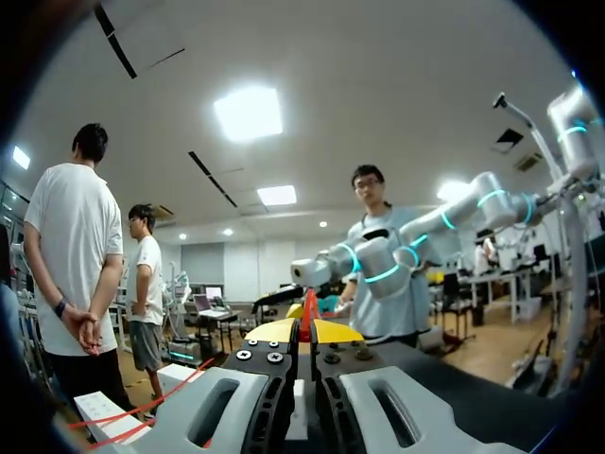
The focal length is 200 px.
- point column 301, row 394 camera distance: 0.8 feet
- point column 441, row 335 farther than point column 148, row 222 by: 2.2 feet
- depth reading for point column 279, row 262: 16.2 feet
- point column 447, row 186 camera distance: 10.4 feet
